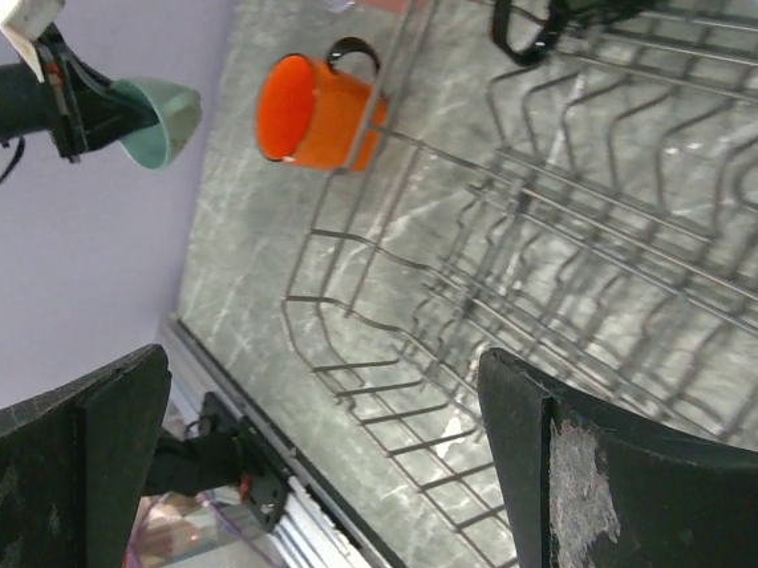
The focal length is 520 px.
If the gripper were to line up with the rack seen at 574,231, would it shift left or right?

Right

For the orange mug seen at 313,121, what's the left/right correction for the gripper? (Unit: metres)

Left 0.02 metres

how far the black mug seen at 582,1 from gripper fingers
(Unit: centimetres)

27 centimetres

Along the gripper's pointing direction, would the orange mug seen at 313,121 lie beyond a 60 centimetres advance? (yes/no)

No

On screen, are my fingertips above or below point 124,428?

Above

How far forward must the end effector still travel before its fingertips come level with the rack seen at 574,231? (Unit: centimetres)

16 centimetres

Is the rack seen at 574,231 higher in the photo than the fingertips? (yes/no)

Yes

